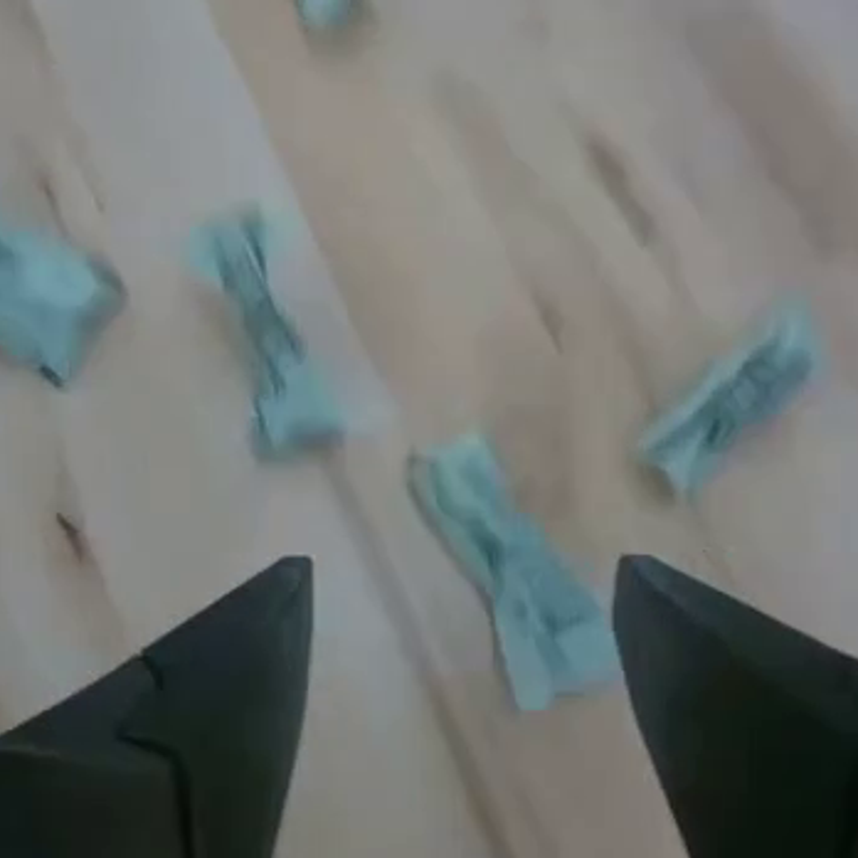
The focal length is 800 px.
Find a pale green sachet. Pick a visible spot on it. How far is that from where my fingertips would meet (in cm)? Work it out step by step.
Where the fingertips would meet: at (469, 586), depth ≈ 10.9 cm
Pale green sachet: at (553, 632), depth ≈ 16.9 cm
Forward = object depth − fingertip depth = 16.9 − 10.9 = 6.0 cm
Right of the fingertips ≈ 2.4 cm
Down from the fingertips ≈ 2.0 cm
Straight-line distance = √(forward² + right² + down²) = √(6.0² + 2.4² + 2.0²) = 6.8 cm
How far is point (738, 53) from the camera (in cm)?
23.0
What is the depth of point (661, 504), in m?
0.181
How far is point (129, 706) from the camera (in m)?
0.064
